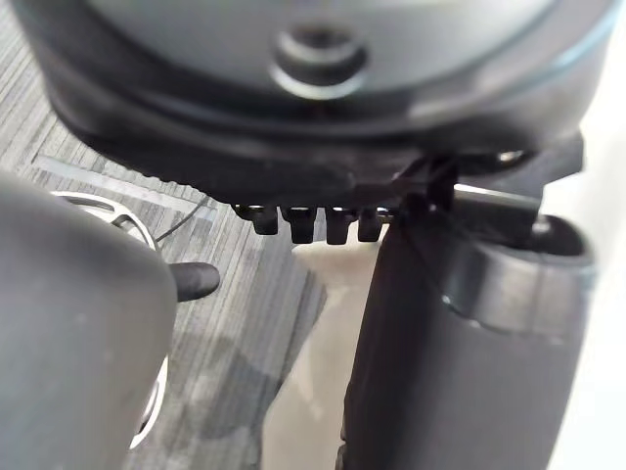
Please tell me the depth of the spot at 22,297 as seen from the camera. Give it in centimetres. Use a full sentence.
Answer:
The picture puts the spot at 22,297 at a depth of 7.3 cm.
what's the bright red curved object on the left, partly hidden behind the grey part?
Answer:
the curved object there is white, not red.
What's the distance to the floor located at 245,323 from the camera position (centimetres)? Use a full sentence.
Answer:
The camera is separated from the floor located at 245,323 by 61.5 cm.
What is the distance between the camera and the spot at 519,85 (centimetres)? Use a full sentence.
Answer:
The spot at 519,85 is at a depth of 4.3 cm.
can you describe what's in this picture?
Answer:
a close-up of dark gripper or robot parts fills much of the view, with a grey striped carpet, a pale beige surface and part of a white curved object behind them.
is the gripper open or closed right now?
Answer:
it looks open, with a gap between the dark parts on the left and right.
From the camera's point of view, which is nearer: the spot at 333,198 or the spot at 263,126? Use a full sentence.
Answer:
Weighing the spot at 333,198 against the spot at 263,126 for camera distance, the nearer is the spot at 263,126.
